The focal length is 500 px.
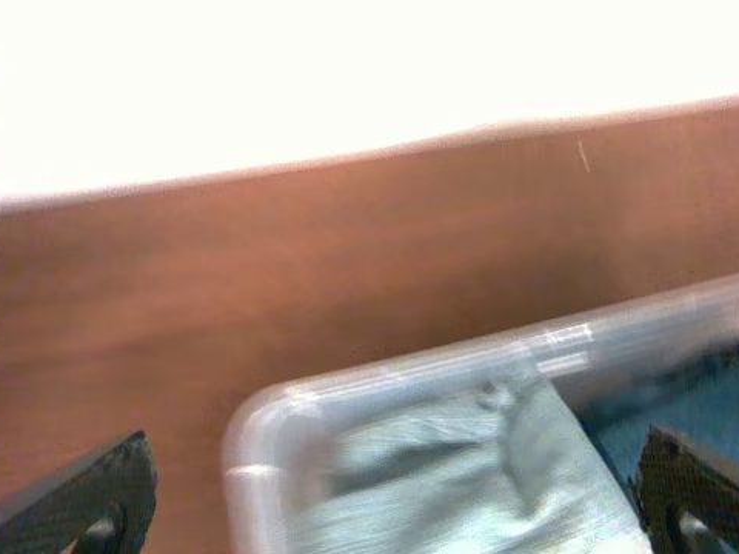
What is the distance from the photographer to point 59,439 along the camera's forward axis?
0.350 metres

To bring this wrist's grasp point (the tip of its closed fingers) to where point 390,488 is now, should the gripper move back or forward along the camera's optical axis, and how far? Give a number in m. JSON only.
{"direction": "forward", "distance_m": 0.132}

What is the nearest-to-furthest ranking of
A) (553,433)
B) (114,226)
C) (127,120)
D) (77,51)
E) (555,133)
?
1. (553,433)
2. (77,51)
3. (127,120)
4. (114,226)
5. (555,133)

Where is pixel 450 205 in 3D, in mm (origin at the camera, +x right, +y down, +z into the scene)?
(71, -62, 433)

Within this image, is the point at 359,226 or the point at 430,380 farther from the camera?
the point at 359,226

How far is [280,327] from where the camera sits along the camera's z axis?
1.263ft

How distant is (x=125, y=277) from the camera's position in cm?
40.6

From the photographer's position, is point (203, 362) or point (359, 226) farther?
point (359, 226)

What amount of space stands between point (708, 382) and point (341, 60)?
1.075ft

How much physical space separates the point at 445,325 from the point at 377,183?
14.4cm

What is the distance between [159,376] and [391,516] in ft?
0.729

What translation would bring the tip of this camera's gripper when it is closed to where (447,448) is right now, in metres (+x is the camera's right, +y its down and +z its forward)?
(0.033, 0.048, 0.142)

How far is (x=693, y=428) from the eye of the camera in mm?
219

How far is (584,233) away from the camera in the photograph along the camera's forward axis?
0.419 meters

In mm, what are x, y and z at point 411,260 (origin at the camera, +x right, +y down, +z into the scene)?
(35, -13, 409)

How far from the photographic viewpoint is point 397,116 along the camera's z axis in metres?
0.451

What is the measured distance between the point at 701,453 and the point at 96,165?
18.39 inches

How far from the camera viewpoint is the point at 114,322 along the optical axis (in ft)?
1.277

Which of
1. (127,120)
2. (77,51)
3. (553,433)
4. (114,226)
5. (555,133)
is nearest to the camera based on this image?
(553,433)

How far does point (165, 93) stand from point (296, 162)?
0.391 ft

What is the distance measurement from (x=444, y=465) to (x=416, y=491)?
0.057 feet

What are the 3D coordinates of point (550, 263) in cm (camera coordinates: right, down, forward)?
(15.0, -1.1, 40.6)

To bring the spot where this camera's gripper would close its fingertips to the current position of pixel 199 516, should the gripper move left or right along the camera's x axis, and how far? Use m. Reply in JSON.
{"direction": "left", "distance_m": 0.114}

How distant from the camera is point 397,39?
1.255 ft

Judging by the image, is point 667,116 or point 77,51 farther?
point 667,116

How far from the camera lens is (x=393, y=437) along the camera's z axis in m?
0.243

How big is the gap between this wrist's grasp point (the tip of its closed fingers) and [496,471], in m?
0.151
